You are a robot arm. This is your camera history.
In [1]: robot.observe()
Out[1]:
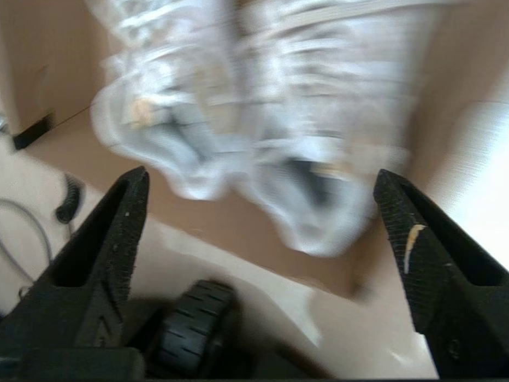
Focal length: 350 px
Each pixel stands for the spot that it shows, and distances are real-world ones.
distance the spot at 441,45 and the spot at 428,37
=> 1.1cm
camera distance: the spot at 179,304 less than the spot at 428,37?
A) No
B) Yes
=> A)
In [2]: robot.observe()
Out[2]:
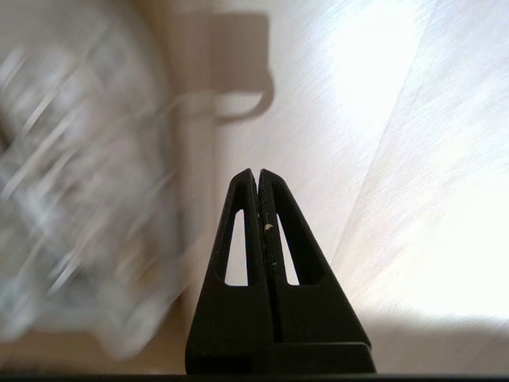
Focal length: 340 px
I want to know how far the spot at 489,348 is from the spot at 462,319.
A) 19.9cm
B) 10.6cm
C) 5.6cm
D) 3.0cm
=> C)
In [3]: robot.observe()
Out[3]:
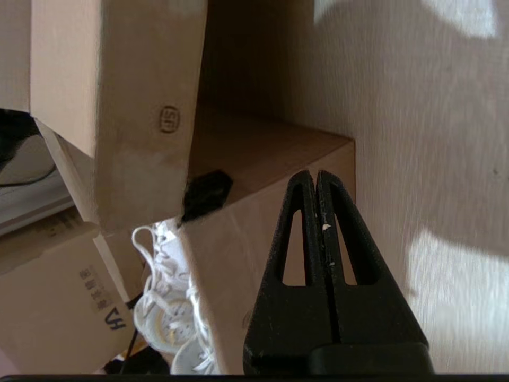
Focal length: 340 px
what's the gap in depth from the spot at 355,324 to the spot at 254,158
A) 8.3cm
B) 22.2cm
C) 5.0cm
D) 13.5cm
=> D)
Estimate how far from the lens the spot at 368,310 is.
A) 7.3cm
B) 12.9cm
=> A)
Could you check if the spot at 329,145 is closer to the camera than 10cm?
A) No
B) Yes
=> A)
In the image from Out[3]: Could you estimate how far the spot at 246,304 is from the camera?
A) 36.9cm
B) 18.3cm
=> B)
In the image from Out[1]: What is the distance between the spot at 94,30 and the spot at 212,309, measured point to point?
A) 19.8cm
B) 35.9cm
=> B)
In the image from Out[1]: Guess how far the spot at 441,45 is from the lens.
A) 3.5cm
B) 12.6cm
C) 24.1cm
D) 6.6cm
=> C)
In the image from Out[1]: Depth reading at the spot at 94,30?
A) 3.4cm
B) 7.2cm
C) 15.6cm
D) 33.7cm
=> D)
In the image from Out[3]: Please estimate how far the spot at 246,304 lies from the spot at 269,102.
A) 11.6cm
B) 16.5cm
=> B)
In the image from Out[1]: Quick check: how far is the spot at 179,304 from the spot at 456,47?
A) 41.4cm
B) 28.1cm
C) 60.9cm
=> A)
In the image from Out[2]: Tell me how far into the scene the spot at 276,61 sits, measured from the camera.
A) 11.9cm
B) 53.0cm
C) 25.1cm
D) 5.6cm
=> C)
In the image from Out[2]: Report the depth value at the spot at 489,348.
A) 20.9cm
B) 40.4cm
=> B)
